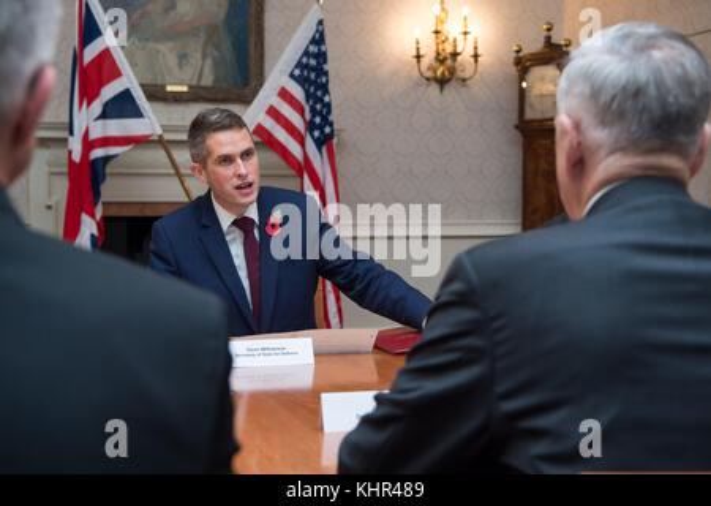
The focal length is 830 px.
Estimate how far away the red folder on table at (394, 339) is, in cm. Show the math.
Edge pixels: (375, 338), (419, 338)
Physical span: about 14.2 cm
Apparent span = 419 - 375 = 44 px
Depth = focal length * physical span / apparent span = 830 * 14.2 / 44 = 267.9 cm
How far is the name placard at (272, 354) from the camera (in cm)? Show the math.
Edge pixels: (231, 353), (313, 351)
Physical span: about 23.8 cm
Apparent span = sqrt((313 - 231)^2 + (353 - 351)^2) = 82 px
Depth = focal length * physical span / apparent span = 830 * 23.8 / 82 = 240.9 cm
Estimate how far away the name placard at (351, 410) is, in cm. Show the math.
Edge pixels: (320, 404), (375, 404)
Physical span: about 11.4 cm
Apparent span = 375 - 320 = 55 px
Depth = focal length * physical span / apparent span = 830 * 11.4 / 55 = 172.0 cm
